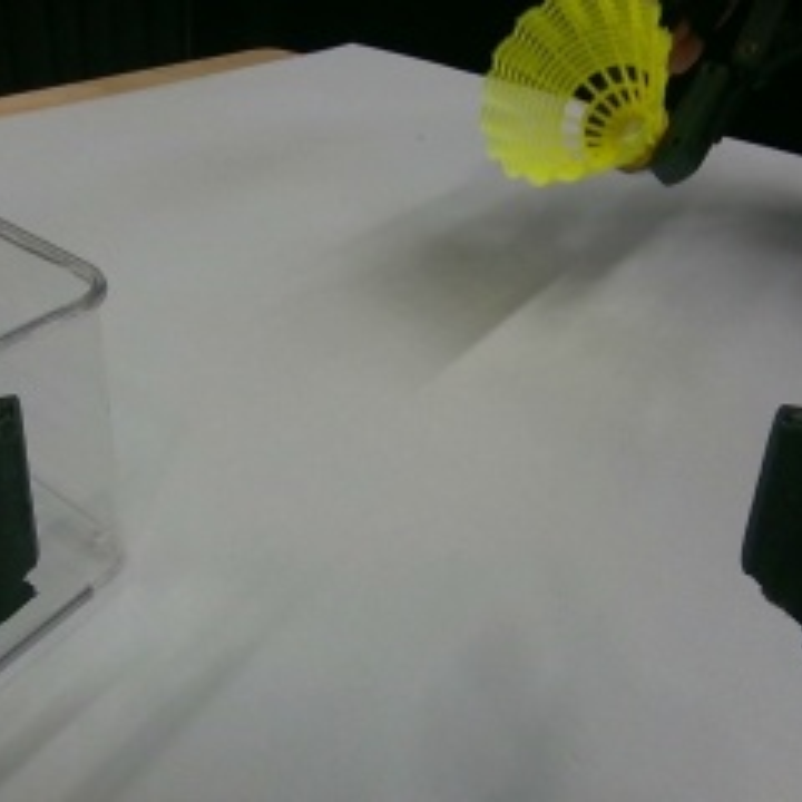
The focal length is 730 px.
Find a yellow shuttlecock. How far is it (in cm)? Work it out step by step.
Pixel: (579, 75)
Edges: (486, 93), (663, 93)
Apparent size = 663 - 486 = 177 px
Physical size ≈ 5.8 cm
Depth = focal length * physical size / apparent size = 730 * 5.8 / 177 = 23.9 cm
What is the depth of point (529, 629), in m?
0.18
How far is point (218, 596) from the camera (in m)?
0.18
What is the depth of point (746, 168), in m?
0.49
